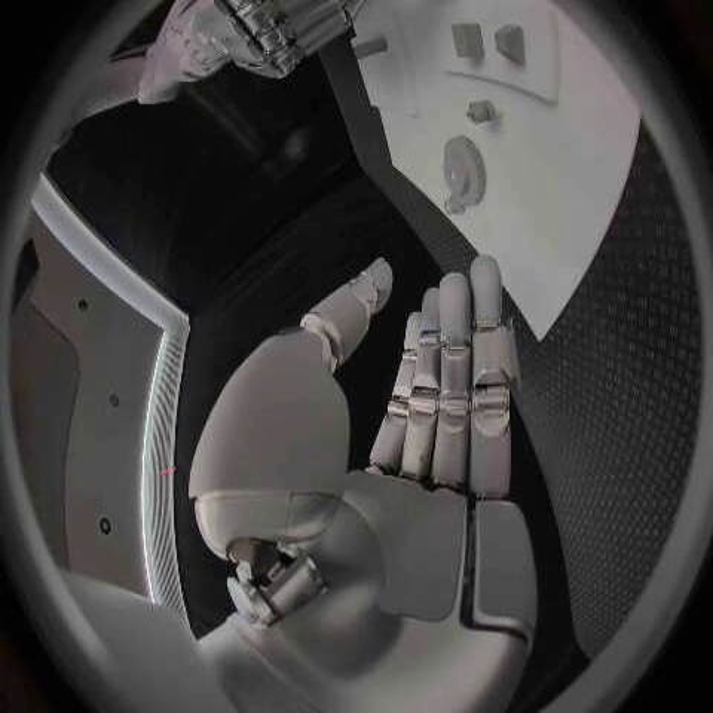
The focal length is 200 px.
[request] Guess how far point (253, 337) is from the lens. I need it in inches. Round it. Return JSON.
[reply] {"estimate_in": 46}
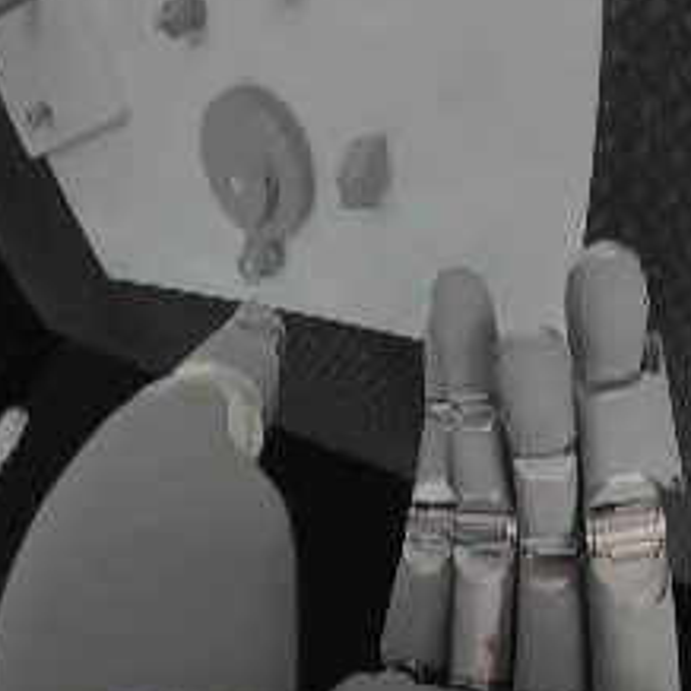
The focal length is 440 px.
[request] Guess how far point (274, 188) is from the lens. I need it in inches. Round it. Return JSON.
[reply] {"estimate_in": 7}
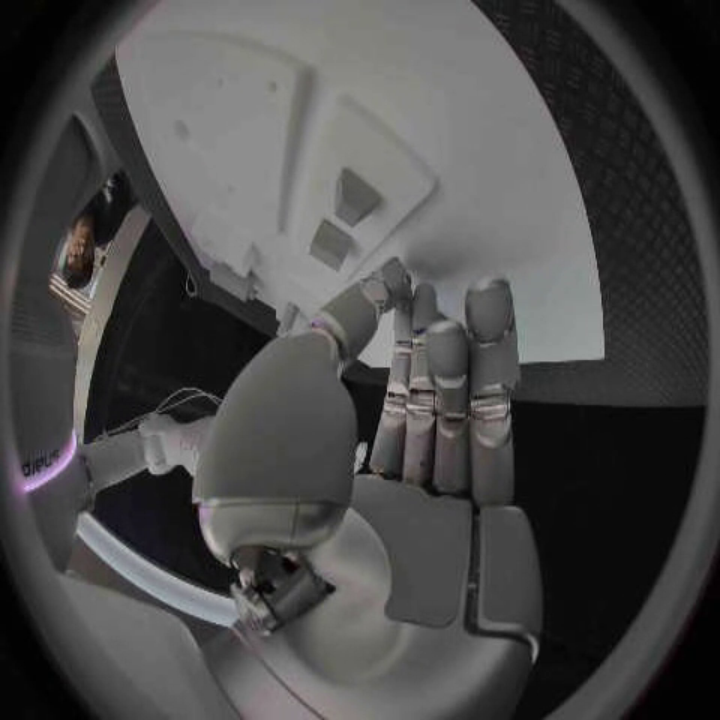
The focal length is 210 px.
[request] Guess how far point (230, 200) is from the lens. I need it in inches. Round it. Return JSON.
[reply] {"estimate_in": 5}
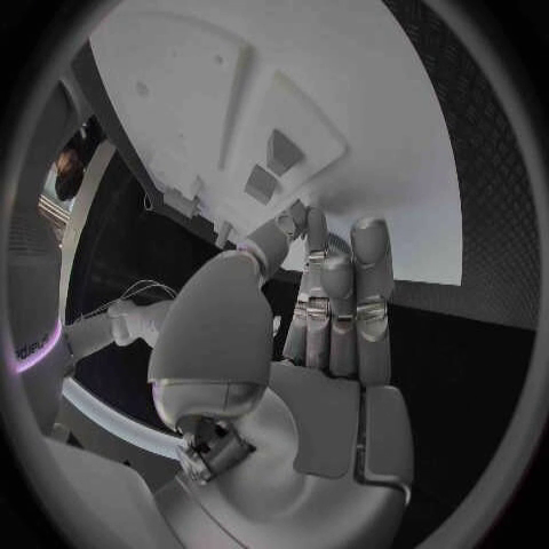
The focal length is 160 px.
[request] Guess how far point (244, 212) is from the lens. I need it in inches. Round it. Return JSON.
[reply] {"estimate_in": 8}
